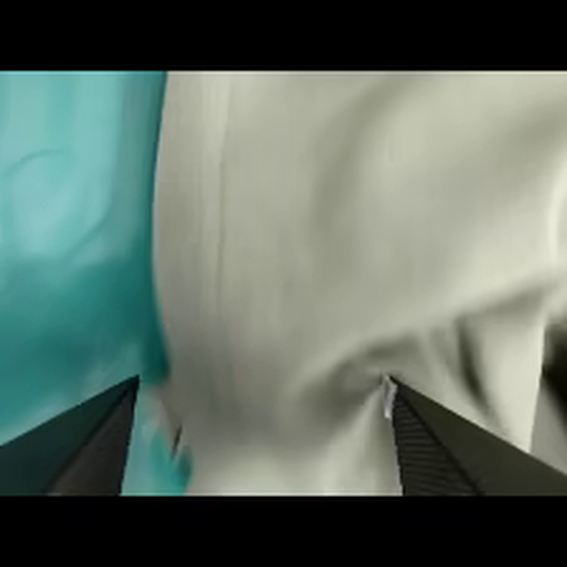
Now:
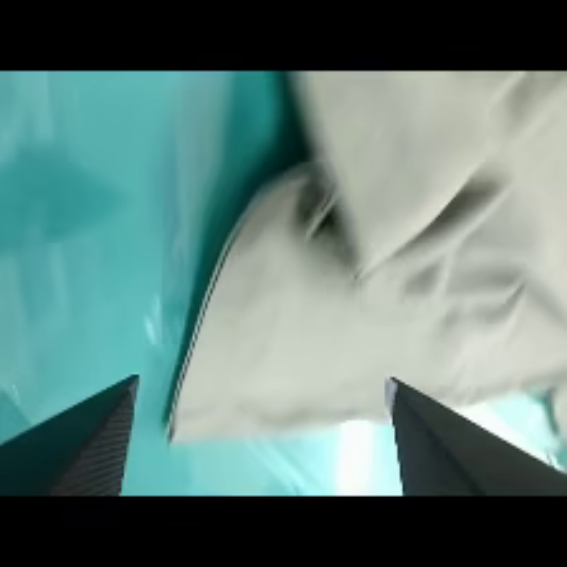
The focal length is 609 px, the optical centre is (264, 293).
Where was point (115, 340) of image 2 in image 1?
out of view
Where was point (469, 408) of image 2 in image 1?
out of view
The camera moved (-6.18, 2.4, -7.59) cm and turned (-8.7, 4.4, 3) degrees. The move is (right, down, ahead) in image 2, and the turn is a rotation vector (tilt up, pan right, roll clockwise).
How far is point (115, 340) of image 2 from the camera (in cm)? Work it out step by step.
In image 1: out of view, so can't triangulate
Depth ≈ 24.9 cm
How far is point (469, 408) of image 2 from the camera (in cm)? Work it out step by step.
In image 1: out of view, so can't triangulate
Depth ≈ 39.8 cm
